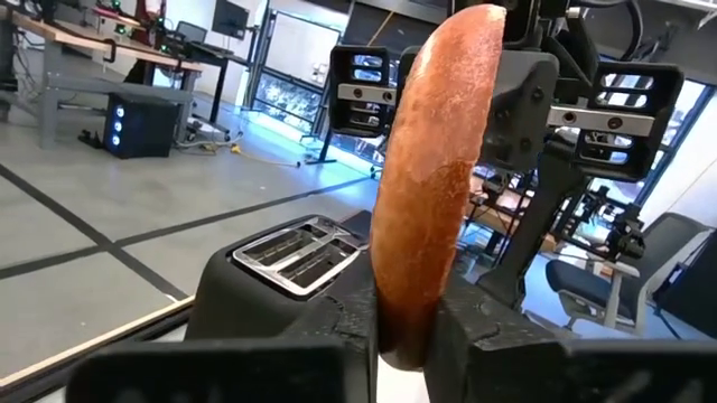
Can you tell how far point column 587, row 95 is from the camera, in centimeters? ~18.3 cm.
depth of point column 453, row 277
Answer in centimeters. ~8.4 cm.
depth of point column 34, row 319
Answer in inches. ~52.2 in.
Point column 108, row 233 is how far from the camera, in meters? ~1.917 m.
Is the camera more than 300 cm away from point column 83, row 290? Nope.
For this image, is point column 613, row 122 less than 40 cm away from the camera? Yep.
